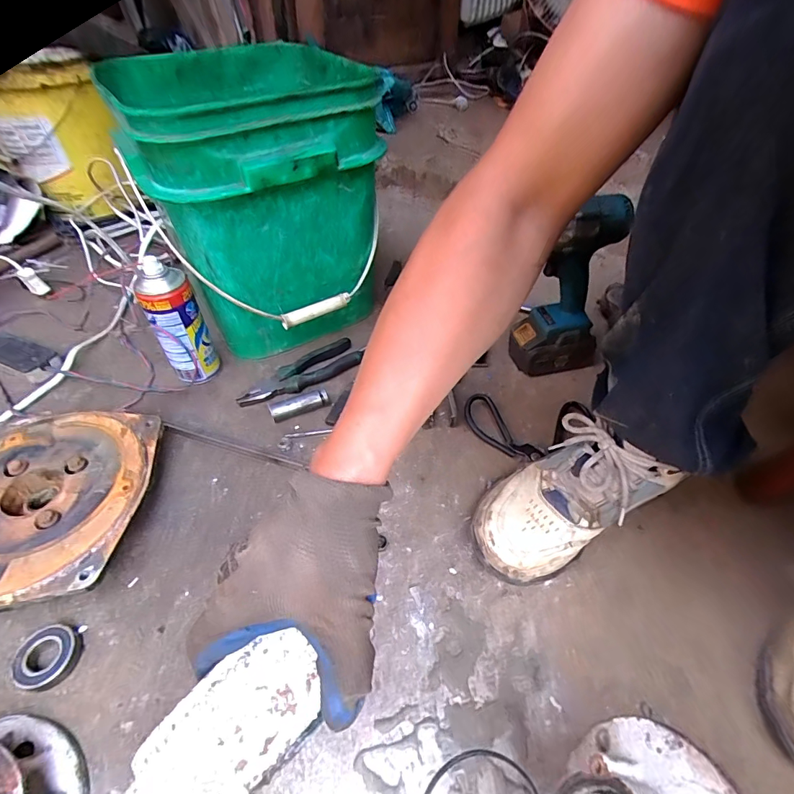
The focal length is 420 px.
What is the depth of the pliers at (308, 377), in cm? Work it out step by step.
Edges: (239, 406), (350, 348)
True span parallel to the image plane ≈ 19.0 cm
Span in pixels = √((350 − 239)² + (406 − 348)²) = 125 px
Depth = focal length × true span / span in pixels = 420 × 19.0 / 125 = 63.8 cm
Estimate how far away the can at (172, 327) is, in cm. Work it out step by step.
Edges: (145, 256), (209, 380)
True span parallel to the image plane ≈ 19.4 cm
Span in pixels = √((209 − 145)² + (380 − 256)²) = 140 px
Depth = focal length × true span / span in pixels = 420 × 19.4 / 140 = 58.2 cm
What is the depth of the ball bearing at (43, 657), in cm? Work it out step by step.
Edges: (16, 687), (76, 627)
True span parallel to the image plane ≈ 7.8 cm
Span in pixels = √((76 − 16)² + (687 − 627)²) = 85 px
Depth = focal length × true span / span in pixels = 420 × 7.8 / 85 = 38.5 cm
